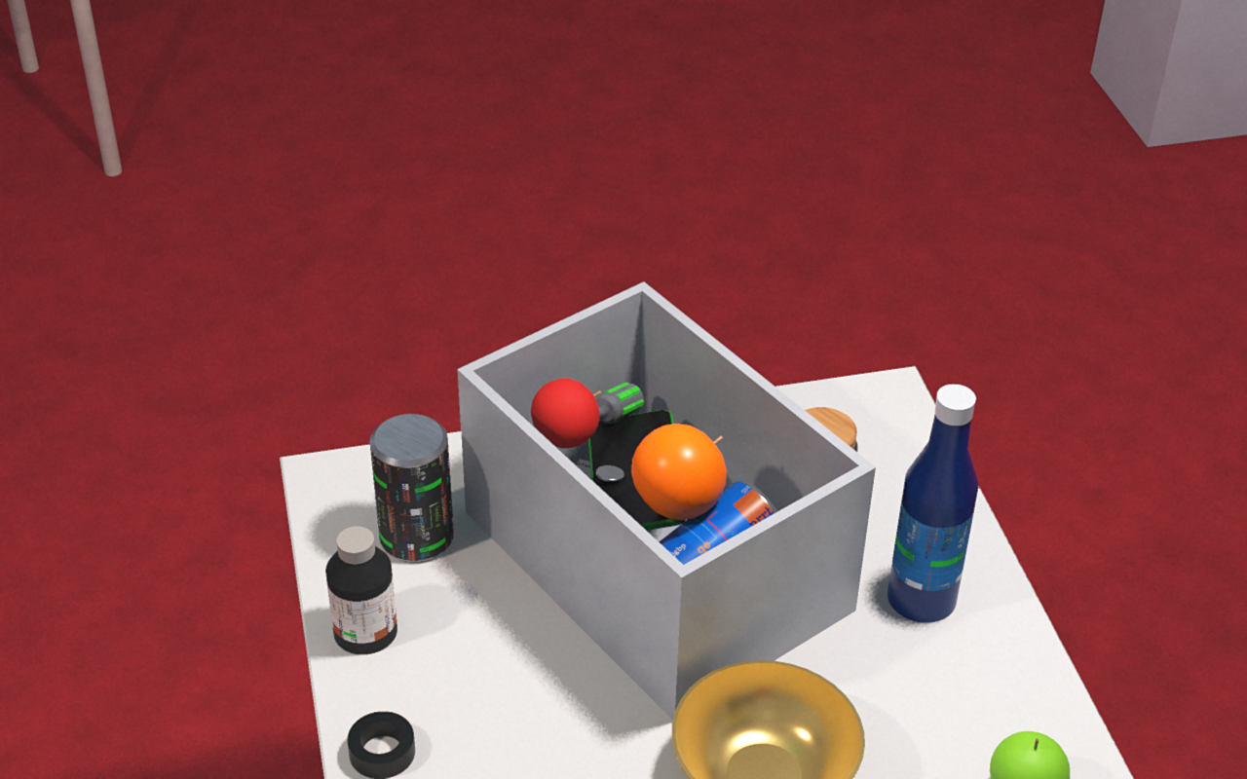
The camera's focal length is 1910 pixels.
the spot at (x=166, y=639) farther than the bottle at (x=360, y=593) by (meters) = 0.87
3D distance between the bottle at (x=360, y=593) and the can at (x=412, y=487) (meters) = 0.11
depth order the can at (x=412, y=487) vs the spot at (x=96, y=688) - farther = spot at (x=96, y=688)
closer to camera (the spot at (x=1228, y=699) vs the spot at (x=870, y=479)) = spot at (x=870, y=479)
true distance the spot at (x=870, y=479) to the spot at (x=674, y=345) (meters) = 0.24
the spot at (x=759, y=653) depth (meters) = 1.58
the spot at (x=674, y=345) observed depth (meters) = 1.69
